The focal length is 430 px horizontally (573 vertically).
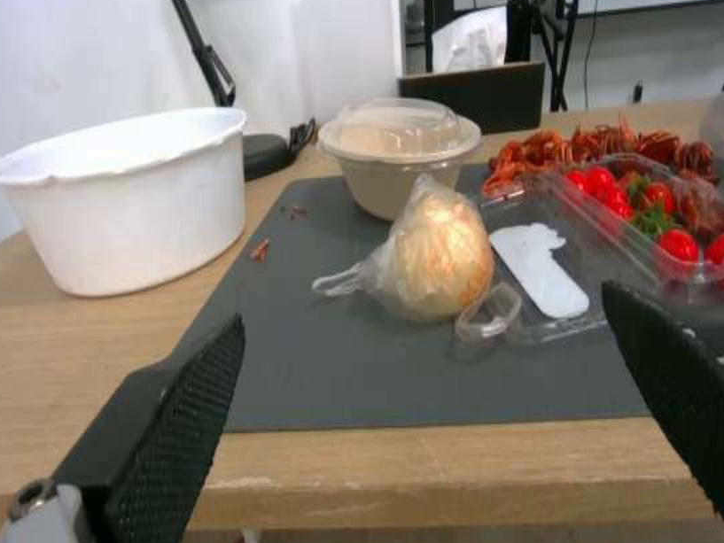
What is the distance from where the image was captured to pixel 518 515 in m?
0.197

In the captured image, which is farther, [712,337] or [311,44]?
[311,44]

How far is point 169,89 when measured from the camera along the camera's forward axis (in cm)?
80.9

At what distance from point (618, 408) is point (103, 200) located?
1.257 ft

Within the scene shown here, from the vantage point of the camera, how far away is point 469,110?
674mm

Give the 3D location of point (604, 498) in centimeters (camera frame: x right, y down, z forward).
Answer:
(11.0, 7.7, 18.7)

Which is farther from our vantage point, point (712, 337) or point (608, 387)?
point (608, 387)

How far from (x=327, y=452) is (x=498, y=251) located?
0.202 m

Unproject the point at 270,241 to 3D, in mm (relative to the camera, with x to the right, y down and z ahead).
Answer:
(-94, -23, 452)

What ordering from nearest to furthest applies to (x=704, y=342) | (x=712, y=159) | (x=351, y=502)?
(x=704, y=342) → (x=351, y=502) → (x=712, y=159)

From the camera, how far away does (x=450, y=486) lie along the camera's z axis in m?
0.199

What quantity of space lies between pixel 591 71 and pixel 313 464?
286.0 cm

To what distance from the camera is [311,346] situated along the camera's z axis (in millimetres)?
300

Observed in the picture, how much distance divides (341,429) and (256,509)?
5.3 cm

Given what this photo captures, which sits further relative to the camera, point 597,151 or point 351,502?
point 597,151

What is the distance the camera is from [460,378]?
25.2cm

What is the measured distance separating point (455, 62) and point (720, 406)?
0.690m

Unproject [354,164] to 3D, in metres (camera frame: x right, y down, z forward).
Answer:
(-0.007, -0.075, 0.404)

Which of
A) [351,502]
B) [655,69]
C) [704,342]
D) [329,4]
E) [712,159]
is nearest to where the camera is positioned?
[704,342]

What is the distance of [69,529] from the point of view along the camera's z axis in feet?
0.210

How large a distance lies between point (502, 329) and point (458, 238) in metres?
0.057

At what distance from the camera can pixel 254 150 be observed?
0.665 m

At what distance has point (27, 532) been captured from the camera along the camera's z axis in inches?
2.48
